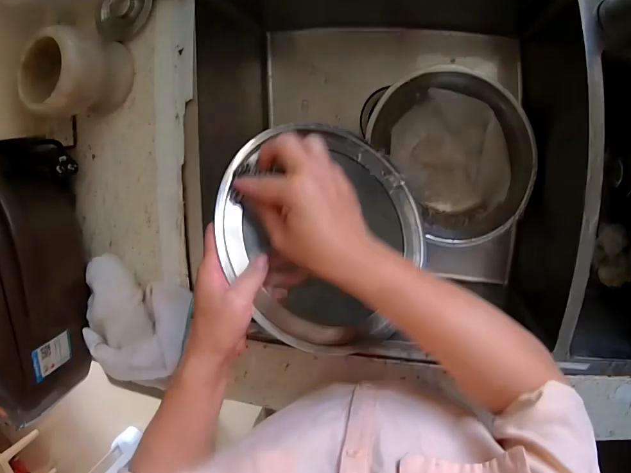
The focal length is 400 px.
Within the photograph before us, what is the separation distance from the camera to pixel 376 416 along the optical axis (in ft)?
1.024

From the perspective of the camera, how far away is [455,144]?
52.2 centimetres

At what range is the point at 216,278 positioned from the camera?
31.8 centimetres

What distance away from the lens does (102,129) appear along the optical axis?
42.2cm

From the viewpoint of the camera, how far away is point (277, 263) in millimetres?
341

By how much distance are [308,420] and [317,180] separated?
0.680 ft

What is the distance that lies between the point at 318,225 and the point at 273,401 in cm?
27.2

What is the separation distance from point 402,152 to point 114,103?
37.9cm

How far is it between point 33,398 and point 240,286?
0.300 m

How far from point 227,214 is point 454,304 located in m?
0.204

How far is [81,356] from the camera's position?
16.76 inches

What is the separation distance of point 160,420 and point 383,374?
238 millimetres

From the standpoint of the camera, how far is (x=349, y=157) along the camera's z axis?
0.420 metres

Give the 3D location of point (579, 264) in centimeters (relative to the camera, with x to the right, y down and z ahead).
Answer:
(28.0, 2.2, 34.5)

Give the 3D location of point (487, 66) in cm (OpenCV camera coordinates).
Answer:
(30.6, -29.2, 59.0)

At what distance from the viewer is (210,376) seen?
312mm

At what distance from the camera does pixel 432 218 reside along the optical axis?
53.8 centimetres

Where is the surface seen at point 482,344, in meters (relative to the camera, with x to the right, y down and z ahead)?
(0.134, 0.080, 0.281)
